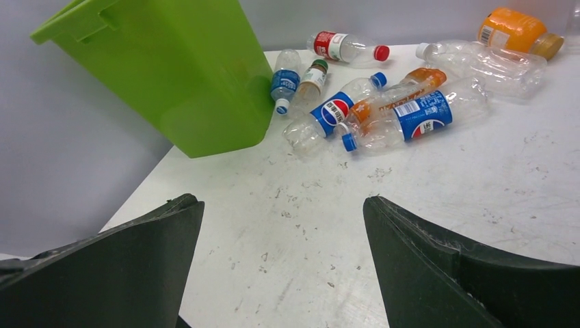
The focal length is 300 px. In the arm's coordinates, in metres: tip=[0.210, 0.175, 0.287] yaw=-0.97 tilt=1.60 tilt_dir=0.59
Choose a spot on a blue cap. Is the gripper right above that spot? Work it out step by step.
Blue cap: pixel (349, 143)
Where the gripper would land: (390, 327)
Error right in the image: about -0.001 m
Error up in the image: about 0.276 m
Image right, in the arm's axes = (cos(yaw), sin(yaw)) = (cos(-0.97), sin(-0.97)) = (0.565, -0.825)
Image up, in the arm's axes = (-sin(yaw), cos(yaw)) = (0.825, 0.565)
Move = error right * image right + error up * image up = -0.001 * (0.565, -0.825) + 0.276 * (0.825, 0.565) = (0.227, 0.157) m
Goal = tip + move = (0.210, 0.175) + (0.227, 0.157) = (0.437, 0.332) m
Length of the move = sqrt(0.227^2 + 0.157^2) = 0.276 m
Lined up (within 0.02 m)? 0.276 >= 0.02, so no
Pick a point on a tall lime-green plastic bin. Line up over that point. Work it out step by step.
Tall lime-green plastic bin: pixel (172, 52)
Where the gripper would land: (390, 327)
Error right in the image: about -0.223 m
Error up in the image: about 0.377 m
Image right, in the arm's axes = (cos(yaw), sin(yaw)) = (cos(-0.97), sin(-0.97)) = (0.565, -0.825)
Image up, in the arm's axes = (-sin(yaw), cos(yaw)) = (0.825, 0.565)
Move = error right * image right + error up * image up = -0.223 * (0.565, -0.825) + 0.377 * (0.825, 0.565) = (0.185, 0.397) m
Goal = tip + move = (0.210, 0.175) + (0.185, 0.397) = (0.395, 0.572) m
Length of the move = sqrt(0.185^2 + 0.397^2) = 0.438 m
Already lined up (within 0.02 m)? 0.438 >= 0.02, so no
